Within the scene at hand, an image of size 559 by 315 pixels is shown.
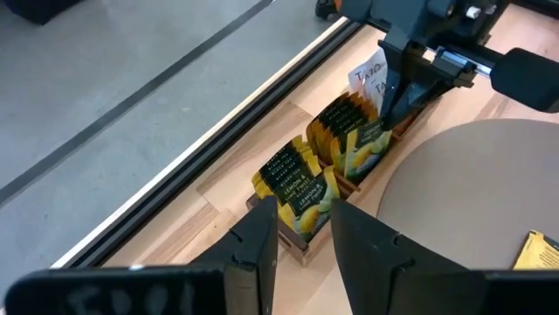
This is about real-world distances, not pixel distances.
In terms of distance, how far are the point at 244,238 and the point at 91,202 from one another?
1456 mm

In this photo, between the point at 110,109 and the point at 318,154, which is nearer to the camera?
the point at 318,154

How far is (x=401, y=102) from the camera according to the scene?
0.25 m

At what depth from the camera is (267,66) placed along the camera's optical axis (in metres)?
1.59

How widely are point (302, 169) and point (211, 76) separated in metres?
1.46

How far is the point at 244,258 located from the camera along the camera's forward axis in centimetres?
6.3

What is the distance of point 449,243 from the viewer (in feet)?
0.95

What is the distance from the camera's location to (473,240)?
290 mm

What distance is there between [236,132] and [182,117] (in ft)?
3.93

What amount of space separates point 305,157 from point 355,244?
0.601ft

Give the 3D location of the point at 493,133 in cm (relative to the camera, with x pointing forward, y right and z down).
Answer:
(34.9, 26.4, -3.3)

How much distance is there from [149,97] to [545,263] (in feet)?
5.41

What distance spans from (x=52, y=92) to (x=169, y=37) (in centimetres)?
72.9

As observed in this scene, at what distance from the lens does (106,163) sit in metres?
1.34

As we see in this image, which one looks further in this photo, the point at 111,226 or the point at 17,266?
the point at 17,266

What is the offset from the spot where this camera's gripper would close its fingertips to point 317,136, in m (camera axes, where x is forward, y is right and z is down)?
(0.166, 0.024, -0.042)

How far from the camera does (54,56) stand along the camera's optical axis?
173.2cm

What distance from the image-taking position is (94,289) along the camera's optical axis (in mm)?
36

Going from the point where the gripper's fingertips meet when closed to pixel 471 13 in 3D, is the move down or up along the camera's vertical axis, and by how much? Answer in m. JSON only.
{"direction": "up", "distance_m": 0.109}

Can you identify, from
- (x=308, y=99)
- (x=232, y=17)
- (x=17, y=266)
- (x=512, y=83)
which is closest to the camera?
(x=512, y=83)

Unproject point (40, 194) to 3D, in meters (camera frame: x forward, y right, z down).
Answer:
(1.288, -1.112, 0.159)

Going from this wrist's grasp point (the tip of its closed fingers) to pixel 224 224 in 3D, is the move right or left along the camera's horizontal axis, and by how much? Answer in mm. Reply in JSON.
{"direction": "left", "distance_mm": 74}

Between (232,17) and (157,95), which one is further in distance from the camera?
(232,17)

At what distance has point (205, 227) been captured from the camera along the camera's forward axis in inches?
12.34

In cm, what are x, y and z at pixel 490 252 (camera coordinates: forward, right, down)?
(28.4, 21.1, 9.3)

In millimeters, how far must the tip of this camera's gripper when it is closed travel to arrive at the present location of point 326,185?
156

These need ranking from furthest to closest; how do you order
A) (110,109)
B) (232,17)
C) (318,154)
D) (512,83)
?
(232,17) → (110,109) → (318,154) → (512,83)
